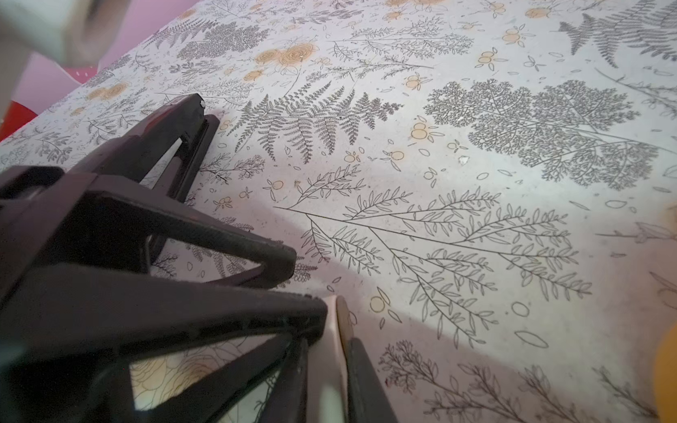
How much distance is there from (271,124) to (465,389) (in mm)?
222

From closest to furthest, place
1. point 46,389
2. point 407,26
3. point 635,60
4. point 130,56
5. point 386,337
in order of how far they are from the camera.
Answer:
point 46,389
point 386,337
point 635,60
point 407,26
point 130,56

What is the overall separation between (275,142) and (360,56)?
129mm

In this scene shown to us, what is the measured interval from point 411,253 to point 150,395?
15.0cm

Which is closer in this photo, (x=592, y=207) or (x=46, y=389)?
(x=46, y=389)

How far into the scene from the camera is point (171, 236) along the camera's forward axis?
100 millimetres

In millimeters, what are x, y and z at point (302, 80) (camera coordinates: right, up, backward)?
(-38, 127, -274)

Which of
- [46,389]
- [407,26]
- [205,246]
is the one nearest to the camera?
[46,389]

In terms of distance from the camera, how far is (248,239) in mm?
113

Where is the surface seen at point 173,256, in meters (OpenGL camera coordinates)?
(-0.114, -0.029, -0.184)

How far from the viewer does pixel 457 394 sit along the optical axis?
11.4cm

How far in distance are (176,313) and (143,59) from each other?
520 mm

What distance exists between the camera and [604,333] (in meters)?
0.114

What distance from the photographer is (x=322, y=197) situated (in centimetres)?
18.5

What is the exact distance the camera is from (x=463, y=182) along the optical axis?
6.60 inches

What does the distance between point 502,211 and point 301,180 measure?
126 millimetres

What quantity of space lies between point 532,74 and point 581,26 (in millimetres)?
72

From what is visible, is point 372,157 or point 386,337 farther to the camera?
point 372,157

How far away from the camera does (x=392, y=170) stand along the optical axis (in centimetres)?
18.4

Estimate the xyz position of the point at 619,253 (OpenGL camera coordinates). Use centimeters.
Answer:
(12.7, -1.7, -13.0)

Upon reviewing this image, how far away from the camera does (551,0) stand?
255 mm

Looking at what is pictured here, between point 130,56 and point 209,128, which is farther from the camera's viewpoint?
point 130,56

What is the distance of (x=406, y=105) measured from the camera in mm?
218
